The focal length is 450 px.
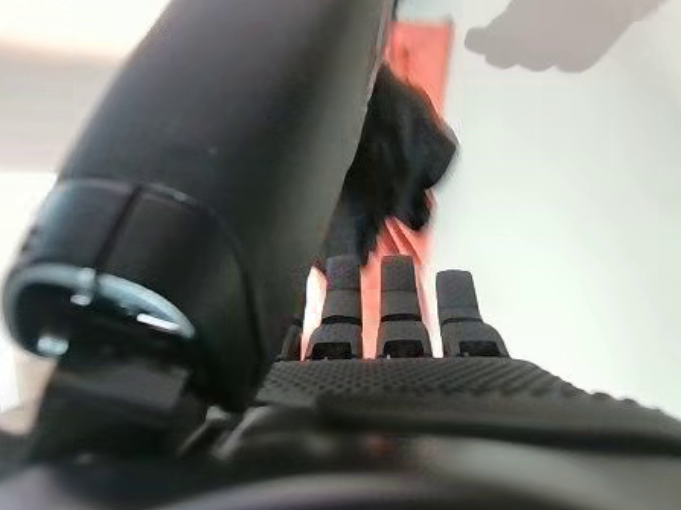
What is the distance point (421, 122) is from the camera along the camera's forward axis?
0.41 metres

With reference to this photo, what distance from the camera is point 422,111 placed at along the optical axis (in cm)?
41.2

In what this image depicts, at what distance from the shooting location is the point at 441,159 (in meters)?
0.41

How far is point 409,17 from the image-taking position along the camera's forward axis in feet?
1.48

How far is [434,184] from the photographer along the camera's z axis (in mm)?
421

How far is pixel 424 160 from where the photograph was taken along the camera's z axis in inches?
16.16

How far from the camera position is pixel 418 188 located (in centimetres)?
41.6
